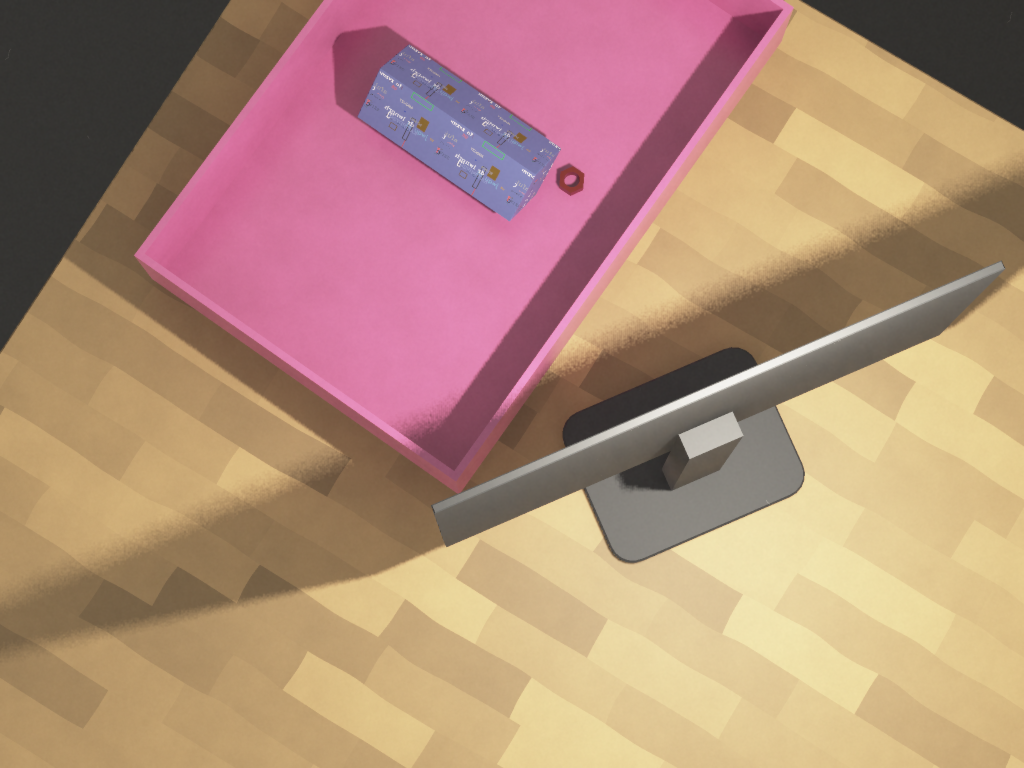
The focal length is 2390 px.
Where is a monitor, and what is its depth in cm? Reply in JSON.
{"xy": [698, 436], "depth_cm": 222.7}
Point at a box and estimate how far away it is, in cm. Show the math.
Position in the image: (458, 132)
Opposite edges: (377, 76), (539, 187)
Size in the image = √((539 - 377)² + (187 - 76)²) = 196 px
Physical size ≈ 20.4 cm
Depth = focal length · physical size / size in the image = 2390 · 20.4 / 196 = 248.8 cm
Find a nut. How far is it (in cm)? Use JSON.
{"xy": [575, 173], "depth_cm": 253.9}
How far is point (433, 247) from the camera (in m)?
2.538
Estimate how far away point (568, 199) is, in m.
2.546
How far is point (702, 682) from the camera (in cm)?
246.9
